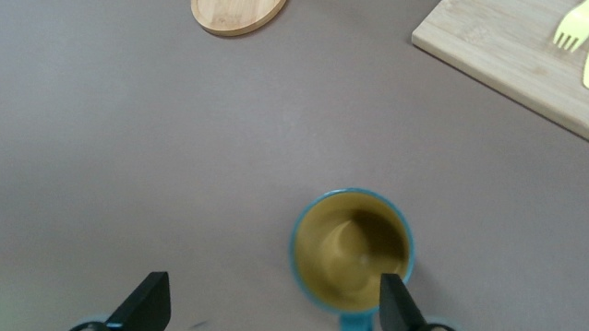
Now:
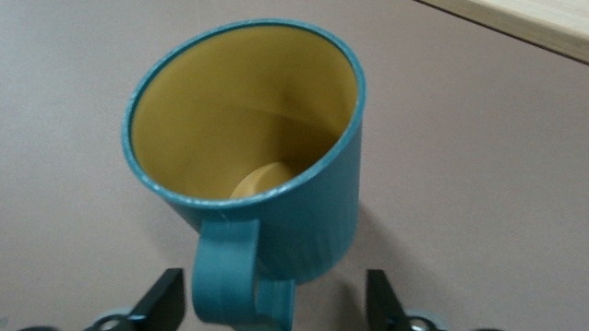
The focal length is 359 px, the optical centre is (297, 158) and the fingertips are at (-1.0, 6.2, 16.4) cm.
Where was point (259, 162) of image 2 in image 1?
[340, 222]
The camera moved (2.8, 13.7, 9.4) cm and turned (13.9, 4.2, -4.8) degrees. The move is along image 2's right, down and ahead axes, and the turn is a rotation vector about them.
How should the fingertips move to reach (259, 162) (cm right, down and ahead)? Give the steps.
Match in image 1: (340, 222)
Lens distortion: small
With the camera's turn undone = (340, 222) rotated by (-13.9, -4.2, 4.8) degrees = (306, 320)
Disparity in y = 320 - 162 = 158 px
Pixels from centre = 320 - 158 = 162 px
Depth = (focal length · move down - pixels from centre · move ahead) / disparity = (359 · 13.7 - 162 · 9.4) / 158 = (4918.3 - 1522.8) / 158 = 3395.5 / 158 = 21.5 cm
Right of the camera = (x - centre x) · depth / focal length = (259 - 297) · 21.5 / 359 = -2.3 cm
Down from the camera = (y - centre y) · depth / focal length = (162 - 158) · 21.5 / 359 = 0.2 cm
Offset = (right, down, depth) - fingertips = (-2.3, 0.2, 21.5) - (-1.0, 6.2, 16.4) = (-1.3, -6.0, 5.1) cm
Between the fingers? no
